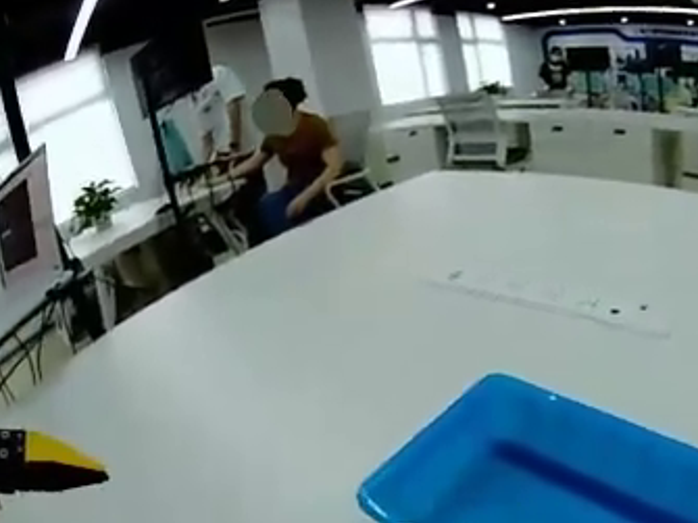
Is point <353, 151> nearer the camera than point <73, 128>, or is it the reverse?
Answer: Point <353, 151>.
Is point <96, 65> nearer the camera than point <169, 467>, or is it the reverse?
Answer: Point <169, 467>.
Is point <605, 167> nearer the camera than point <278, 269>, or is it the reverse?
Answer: Point <278, 269>.
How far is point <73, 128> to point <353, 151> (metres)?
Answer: About 3.06 meters.
